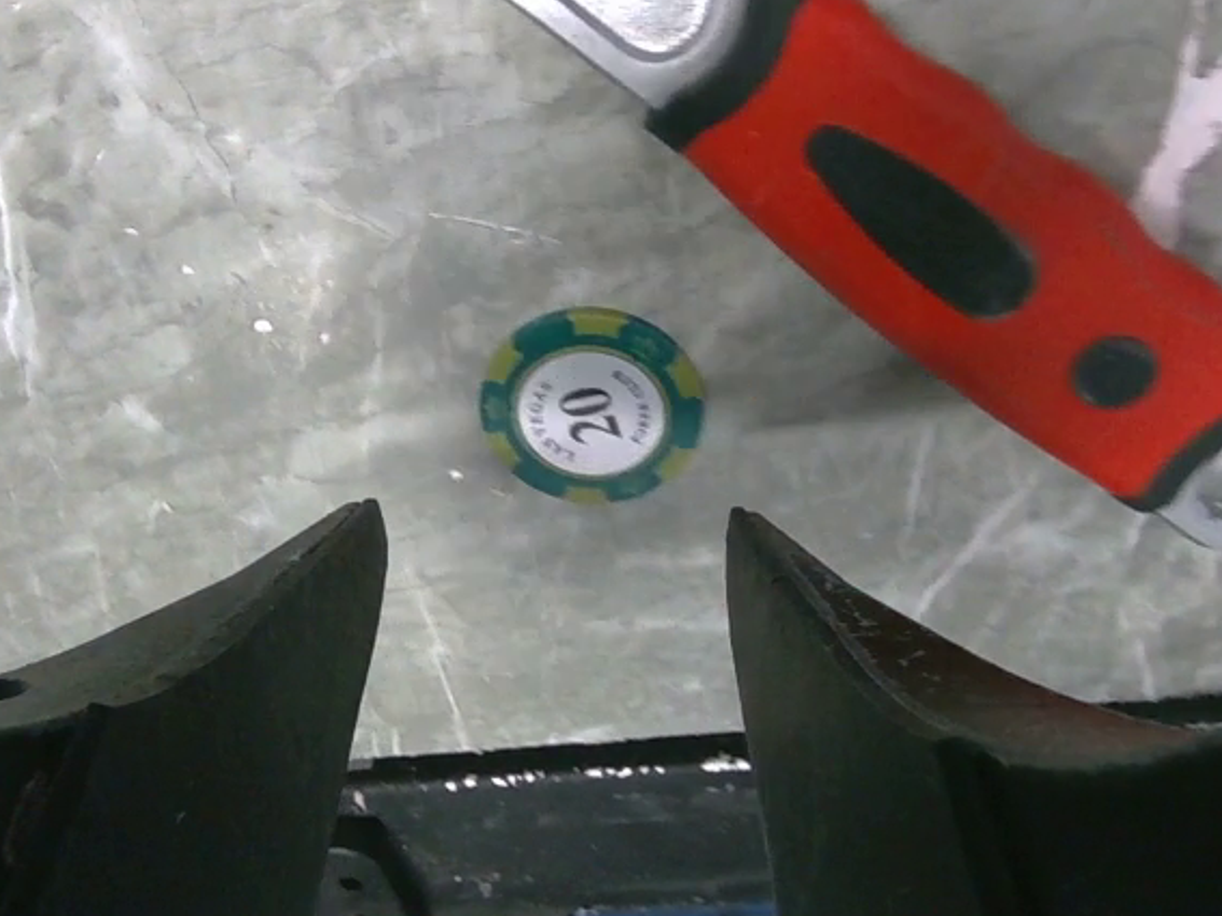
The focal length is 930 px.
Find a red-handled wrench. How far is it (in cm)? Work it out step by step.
Pixel: (957, 231)
Edges: (800, 263), (948, 69)
Span in pixels = sqrt((948 - 800)^2 + (263 - 69)^2) = 244 px
Physical span: about 3.2 cm
Depth = focal length * physical span / span in pixels = 930 * 3.2 / 244 = 12.2 cm
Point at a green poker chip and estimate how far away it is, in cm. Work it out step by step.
Pixel: (589, 393)
Edges: (481, 406), (703, 406)
Span in pixels = 703 - 481 = 222 px
Physical span: about 4.0 cm
Depth = focal length * physical span / span in pixels = 930 * 4.0 / 222 = 16.8 cm
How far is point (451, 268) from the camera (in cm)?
15.6
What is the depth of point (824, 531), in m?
0.181
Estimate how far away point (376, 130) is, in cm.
14.4
